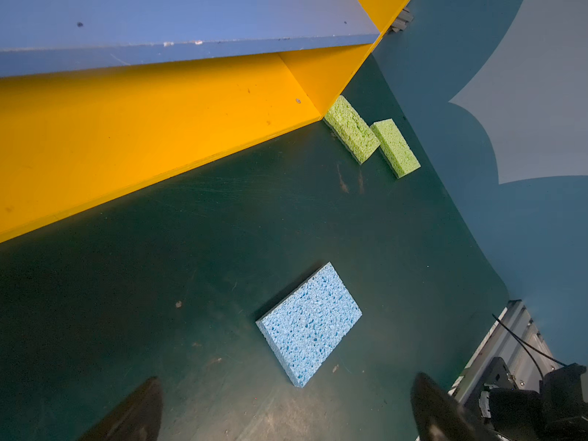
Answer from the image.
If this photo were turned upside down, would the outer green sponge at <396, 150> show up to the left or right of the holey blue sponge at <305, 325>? Left
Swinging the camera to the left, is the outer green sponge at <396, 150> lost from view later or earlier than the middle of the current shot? Earlier
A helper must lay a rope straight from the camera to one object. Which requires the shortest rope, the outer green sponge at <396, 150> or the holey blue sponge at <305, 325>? The holey blue sponge
